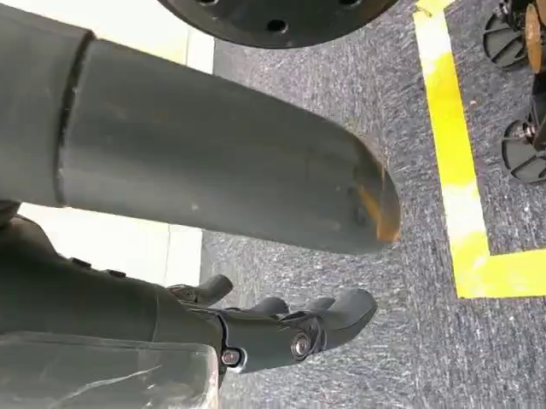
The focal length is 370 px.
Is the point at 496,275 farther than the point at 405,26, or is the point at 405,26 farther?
the point at 405,26

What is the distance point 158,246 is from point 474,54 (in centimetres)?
118.3

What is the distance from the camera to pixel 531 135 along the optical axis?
1.552 ft

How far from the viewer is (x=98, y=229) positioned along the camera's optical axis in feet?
4.12

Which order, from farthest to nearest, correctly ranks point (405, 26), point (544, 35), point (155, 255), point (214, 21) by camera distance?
point (155, 255), point (405, 26), point (544, 35), point (214, 21)

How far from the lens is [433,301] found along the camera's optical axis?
63.5cm

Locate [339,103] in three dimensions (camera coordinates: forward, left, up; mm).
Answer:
(917, -163, 251)

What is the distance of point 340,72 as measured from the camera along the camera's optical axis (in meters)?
0.93

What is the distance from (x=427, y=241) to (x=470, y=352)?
0.623ft

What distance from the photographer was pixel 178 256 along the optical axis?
4.705 feet

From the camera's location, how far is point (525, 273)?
0.52 m

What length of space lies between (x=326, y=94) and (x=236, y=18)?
84.4cm

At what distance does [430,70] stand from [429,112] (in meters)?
0.09

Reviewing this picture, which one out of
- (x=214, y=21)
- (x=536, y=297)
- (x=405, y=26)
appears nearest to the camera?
(x=214, y=21)

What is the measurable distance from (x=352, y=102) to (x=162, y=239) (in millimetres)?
903

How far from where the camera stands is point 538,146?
479 mm

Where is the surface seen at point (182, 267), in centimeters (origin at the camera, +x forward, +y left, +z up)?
(144.5, 35.7, -25.0)

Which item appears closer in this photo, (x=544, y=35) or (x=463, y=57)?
(x=544, y=35)

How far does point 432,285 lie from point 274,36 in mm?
588

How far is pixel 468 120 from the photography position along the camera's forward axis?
2.066 feet

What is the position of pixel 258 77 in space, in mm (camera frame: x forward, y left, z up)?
(1286, 50, 444)

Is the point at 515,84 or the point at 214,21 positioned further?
the point at 515,84

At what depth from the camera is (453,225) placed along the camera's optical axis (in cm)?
62.5
